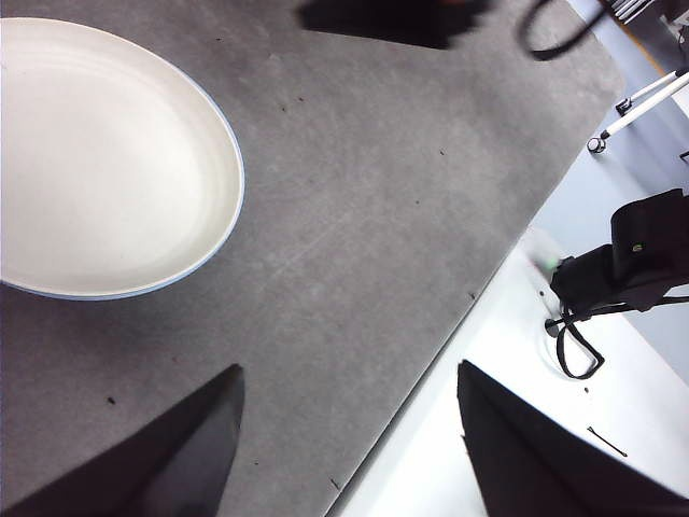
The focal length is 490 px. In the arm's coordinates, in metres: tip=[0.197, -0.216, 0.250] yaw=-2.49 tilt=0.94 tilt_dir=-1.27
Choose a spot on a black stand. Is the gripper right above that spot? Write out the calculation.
Black stand: at (624, 259)
Going straight down, the gripper lands at: (197, 467)
Error right in the image ≈ 0.333 m
Error up in the image ≈ 0.178 m
Image right, in the arm's axes = (cos(yaw), sin(yaw)) = (cos(-2.49), sin(-2.49)) = (-0.795, -0.606)
Image up, in the arm's axes = (-sin(yaw), cos(yaw)) = (0.606, -0.795)
Move = error right * image right + error up * image up = 0.333 * (-0.795, -0.606) + 0.178 * (0.606, -0.795) = (-0.157, -0.343) m
Target = tip + move = (0.197, -0.216) + (-0.157, -0.343) = (0.040, -0.559) m
Distance to move = sqrt((-0.157)^2 + (-0.343)^2) = 0.377 m
Lined up (within 0.02 m)? 0.377 >= 0.02, so no
